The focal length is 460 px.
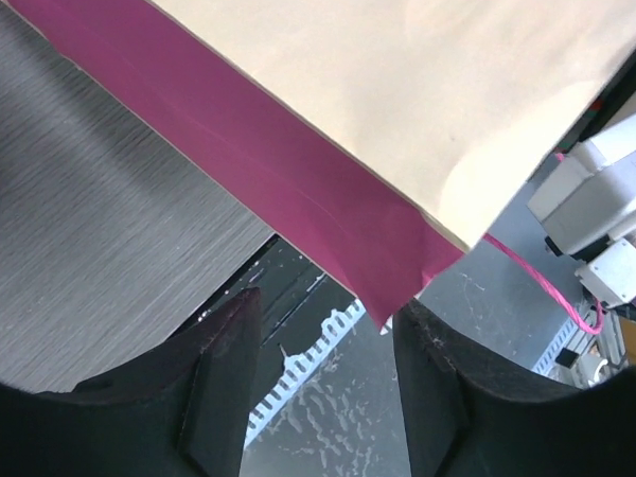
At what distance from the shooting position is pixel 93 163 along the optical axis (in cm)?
29.4

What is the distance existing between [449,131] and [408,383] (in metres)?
0.06

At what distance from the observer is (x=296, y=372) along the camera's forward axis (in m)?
0.42

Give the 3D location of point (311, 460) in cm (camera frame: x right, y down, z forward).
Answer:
(-0.7, 22.2, 45.5)

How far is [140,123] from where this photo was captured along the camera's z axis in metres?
0.30

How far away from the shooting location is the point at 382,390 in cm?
49.1

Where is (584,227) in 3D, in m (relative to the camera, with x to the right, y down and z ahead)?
(0.084, -0.004, 0.141)

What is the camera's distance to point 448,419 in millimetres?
77

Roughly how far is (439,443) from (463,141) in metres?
0.07

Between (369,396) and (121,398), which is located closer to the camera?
(121,398)

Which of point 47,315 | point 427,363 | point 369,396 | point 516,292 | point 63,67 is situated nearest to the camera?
point 427,363

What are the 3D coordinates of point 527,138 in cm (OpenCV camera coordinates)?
(5.0, -2.4, 10.8)

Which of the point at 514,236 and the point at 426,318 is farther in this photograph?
the point at 514,236

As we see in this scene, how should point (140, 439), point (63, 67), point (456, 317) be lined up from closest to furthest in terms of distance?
point (140, 439) → point (63, 67) → point (456, 317)

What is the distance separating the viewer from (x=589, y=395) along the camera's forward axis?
0.04m

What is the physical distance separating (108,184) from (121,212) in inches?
0.78

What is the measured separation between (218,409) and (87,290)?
253 mm

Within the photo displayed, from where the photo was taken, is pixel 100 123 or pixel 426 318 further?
pixel 100 123

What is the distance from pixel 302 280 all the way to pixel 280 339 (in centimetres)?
5.5

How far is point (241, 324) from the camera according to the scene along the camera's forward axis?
11.6cm

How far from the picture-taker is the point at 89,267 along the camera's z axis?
0.31 meters

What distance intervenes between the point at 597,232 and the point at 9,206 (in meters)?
0.30

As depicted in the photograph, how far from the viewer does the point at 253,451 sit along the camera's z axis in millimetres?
414
